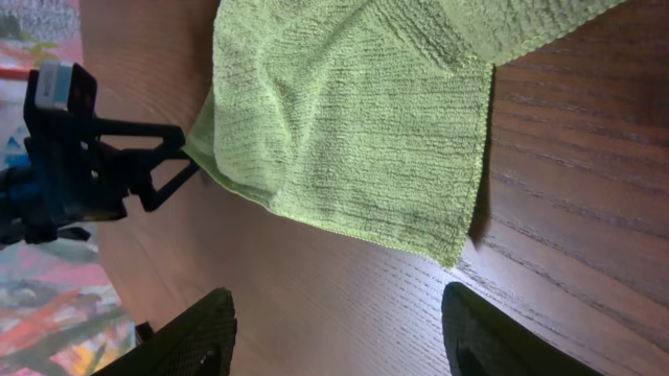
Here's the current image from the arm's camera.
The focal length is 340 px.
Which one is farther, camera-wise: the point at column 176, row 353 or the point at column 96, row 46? the point at column 96, row 46
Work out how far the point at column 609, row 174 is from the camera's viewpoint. about 127mm
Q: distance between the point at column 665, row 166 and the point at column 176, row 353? about 159mm
